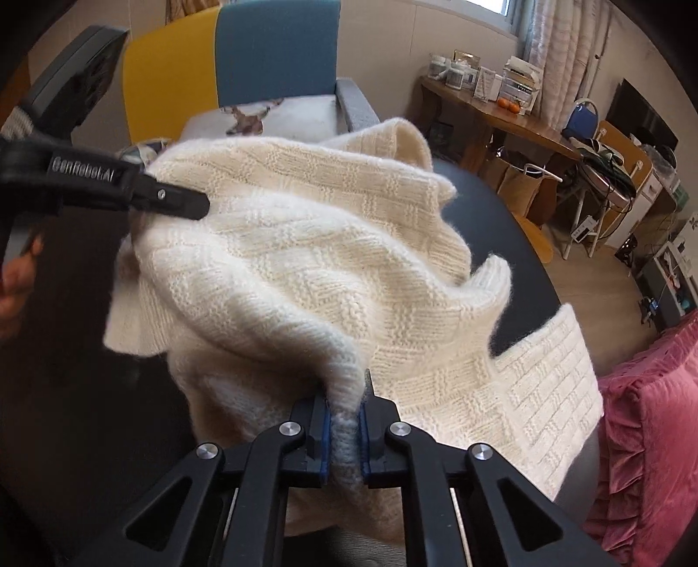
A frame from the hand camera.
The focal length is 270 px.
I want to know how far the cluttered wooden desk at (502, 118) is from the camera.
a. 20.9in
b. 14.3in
a
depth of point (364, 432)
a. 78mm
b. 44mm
a
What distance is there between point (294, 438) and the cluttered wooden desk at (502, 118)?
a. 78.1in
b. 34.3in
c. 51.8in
b
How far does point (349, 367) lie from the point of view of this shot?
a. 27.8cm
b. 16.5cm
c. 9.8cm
c
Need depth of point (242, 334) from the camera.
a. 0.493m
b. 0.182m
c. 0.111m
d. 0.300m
c
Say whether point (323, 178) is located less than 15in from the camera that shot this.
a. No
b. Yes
b
